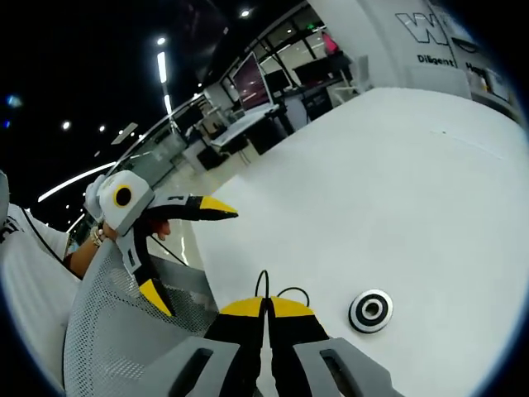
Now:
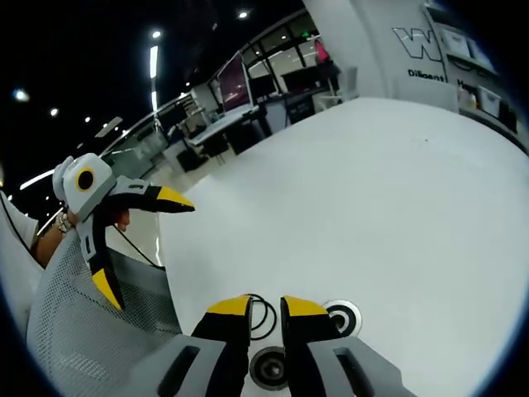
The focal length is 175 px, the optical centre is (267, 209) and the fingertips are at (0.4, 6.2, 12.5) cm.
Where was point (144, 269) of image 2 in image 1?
[185, 273]
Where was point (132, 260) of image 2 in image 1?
[172, 264]
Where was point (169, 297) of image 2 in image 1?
[211, 297]
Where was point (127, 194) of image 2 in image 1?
[167, 206]
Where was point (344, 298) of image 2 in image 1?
[378, 288]
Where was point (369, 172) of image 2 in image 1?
[393, 168]
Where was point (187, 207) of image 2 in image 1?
[230, 213]
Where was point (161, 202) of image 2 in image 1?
[204, 211]
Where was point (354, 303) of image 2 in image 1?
[386, 292]
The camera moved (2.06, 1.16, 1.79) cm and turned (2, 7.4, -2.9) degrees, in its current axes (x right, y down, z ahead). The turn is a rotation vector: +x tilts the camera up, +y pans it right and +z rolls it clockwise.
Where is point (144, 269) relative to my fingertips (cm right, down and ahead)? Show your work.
In image 1: (185, 273)
Lens distortion: too large to triangulate
Estimated depth ≈ 23.8 cm
Right of the camera ≈ -21.5 cm
Down from the camera ≈ 10.5 cm
Offset = (right, down, depth) - fingertips = (-21.5, 10.5, 23.8) - (0.4, 6.2, 12.5) = (-21.9, 4.3, 11.3) cm
Between the fingers? no
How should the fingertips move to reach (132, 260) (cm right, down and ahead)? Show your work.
In image 1: (172, 264)
Lens distortion: too large to triangulate
Estimated depth ≈ 23.2 cm
Right of the camera ≈ -23.8 cm
Down from the camera ≈ 9.1 cm
Offset = (right, down, depth) - fingertips = (-23.8, 9.1, 23.2) - (0.4, 6.2, 12.5) = (-24.2, 2.9, 10.7) cm
Between the fingers? no
